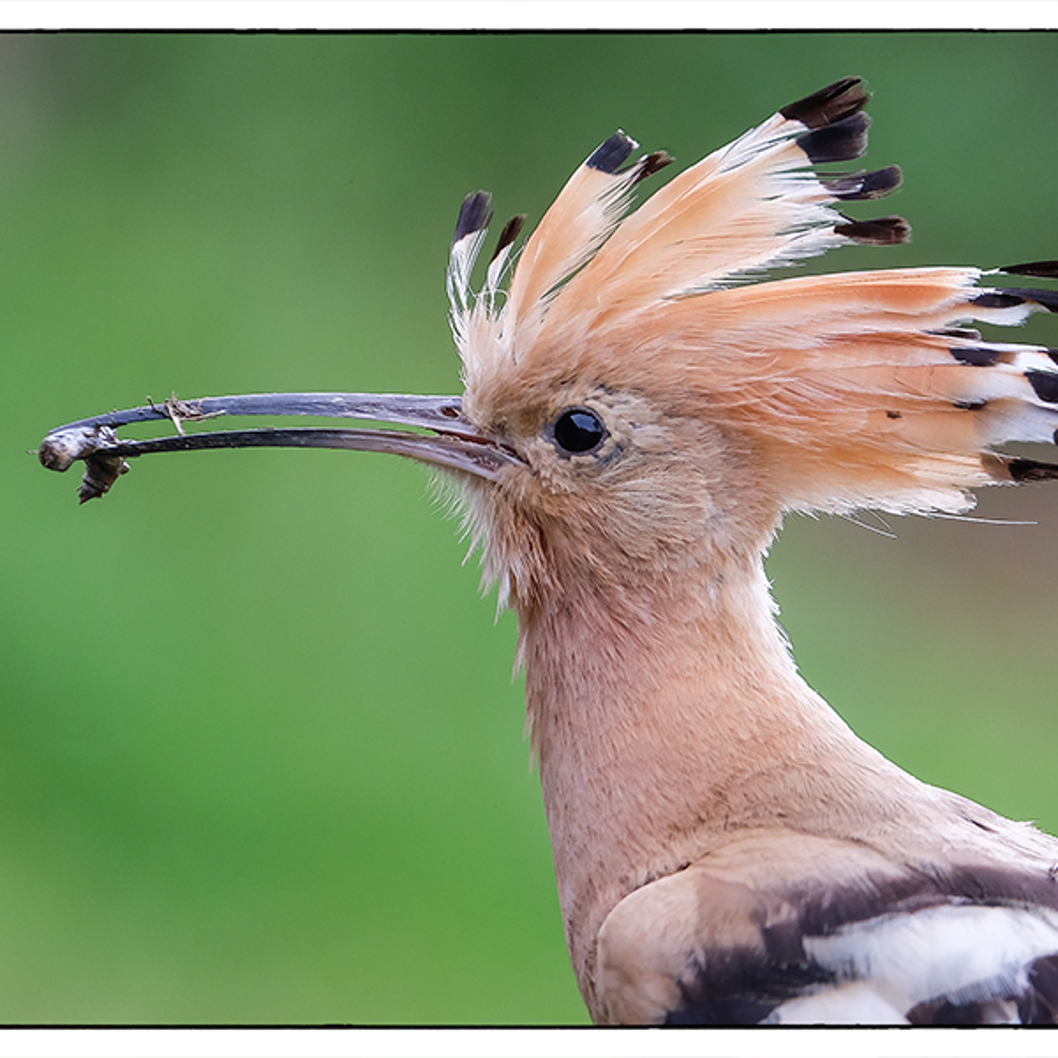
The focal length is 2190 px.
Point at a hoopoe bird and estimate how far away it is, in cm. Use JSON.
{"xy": [676, 589], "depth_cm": 26.2}
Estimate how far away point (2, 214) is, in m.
0.35
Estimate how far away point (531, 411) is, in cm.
26.6
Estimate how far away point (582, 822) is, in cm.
25.7
